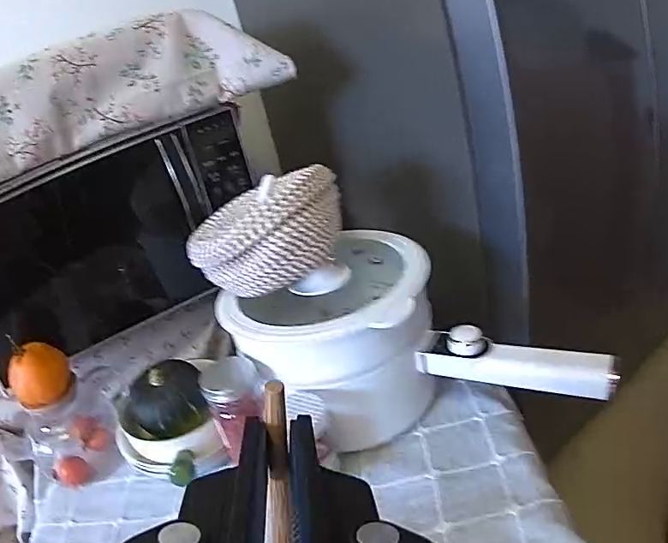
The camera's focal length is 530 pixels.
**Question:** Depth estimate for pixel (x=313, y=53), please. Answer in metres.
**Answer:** 0.798 metres.

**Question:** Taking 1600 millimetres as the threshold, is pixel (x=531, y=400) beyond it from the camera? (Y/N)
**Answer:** N.

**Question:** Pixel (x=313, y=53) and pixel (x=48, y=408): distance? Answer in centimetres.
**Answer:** 65.1 centimetres.

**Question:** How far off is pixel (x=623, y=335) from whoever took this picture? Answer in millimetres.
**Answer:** 854 millimetres.

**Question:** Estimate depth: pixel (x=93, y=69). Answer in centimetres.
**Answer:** 55.9 centimetres.

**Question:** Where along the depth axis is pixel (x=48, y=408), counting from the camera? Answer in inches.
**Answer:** 21.7 inches.

